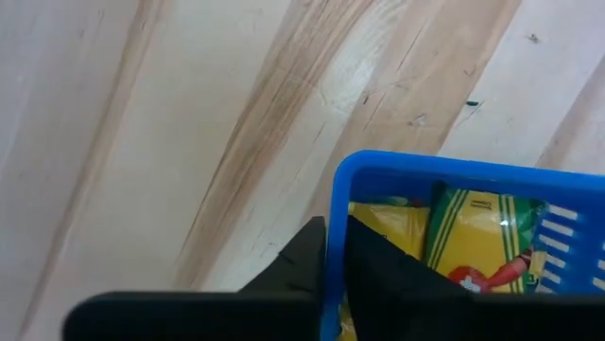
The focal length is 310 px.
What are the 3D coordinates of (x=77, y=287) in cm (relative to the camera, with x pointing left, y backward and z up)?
(11.3, -14.9, -5.6)

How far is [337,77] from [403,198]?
0.190 ft

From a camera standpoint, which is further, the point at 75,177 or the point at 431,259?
the point at 75,177

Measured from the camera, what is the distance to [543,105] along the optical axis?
13.4 cm

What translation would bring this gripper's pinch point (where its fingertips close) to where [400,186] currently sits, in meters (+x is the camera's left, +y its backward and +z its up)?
(-0.028, -0.012, 0.014)

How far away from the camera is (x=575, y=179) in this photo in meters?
0.085

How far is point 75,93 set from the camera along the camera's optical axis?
131 millimetres

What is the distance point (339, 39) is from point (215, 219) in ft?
0.319

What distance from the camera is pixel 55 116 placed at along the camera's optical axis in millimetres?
133

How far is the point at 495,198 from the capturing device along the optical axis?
0.113m

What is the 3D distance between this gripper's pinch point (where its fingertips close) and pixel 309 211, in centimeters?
3.4

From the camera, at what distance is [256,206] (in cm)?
14.2

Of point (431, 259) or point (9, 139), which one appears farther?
point (9, 139)

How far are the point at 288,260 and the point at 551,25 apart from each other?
148 mm

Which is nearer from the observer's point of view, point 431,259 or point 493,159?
point 431,259

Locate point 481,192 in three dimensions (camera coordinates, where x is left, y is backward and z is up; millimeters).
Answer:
(-66, -113, -7)

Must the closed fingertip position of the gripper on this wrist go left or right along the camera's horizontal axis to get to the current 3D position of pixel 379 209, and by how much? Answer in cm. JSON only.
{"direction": "right", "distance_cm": 1.8}

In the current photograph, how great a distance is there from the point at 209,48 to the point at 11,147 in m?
0.100

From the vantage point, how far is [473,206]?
0.114 m

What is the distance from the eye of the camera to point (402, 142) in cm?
13.7

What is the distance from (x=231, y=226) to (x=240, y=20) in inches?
3.56

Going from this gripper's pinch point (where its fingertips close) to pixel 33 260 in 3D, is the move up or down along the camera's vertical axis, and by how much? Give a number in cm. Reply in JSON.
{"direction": "down", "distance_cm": 2.3}

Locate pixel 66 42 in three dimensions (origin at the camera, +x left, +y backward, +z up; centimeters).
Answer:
(10.0, -12.7, 5.5)

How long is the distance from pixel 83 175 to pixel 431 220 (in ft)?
0.498

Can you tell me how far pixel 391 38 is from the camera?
12.8 cm
